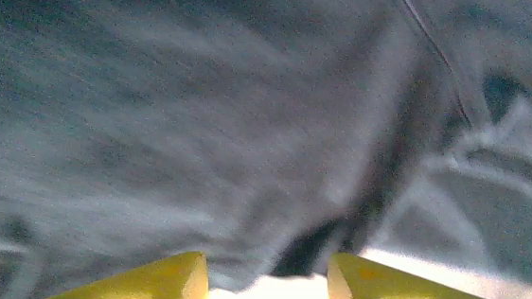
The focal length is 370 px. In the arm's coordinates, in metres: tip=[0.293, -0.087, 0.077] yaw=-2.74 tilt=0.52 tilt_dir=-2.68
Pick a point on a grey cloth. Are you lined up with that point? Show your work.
Grey cloth: pixel (269, 91)
Spot straight below the gripper: (185, 159)
Gap right in the image ≈ 0.038 m
Gap up in the image ≈ 0.022 m
Image right, in the arm's axes = (cos(yaw), sin(yaw)) = (cos(-2.74), sin(-2.74)) = (-0.920, -0.391)
Image up, in the arm's axes = (-sin(yaw), cos(yaw)) = (0.391, -0.920)
Move = gap right · image right + gap up · image up = 0.038 · (-0.920, -0.391) + 0.022 · (0.391, -0.920) = (-0.026, -0.035) m
New position = tip + move = (0.293, -0.087) + (-0.026, -0.035) = (0.267, -0.122) m
Length of the move = √((-0.026)² + (-0.035)²) = 0.044 m
Lined up (within 0.02 m)? 0.044 ≥ 0.02, so no
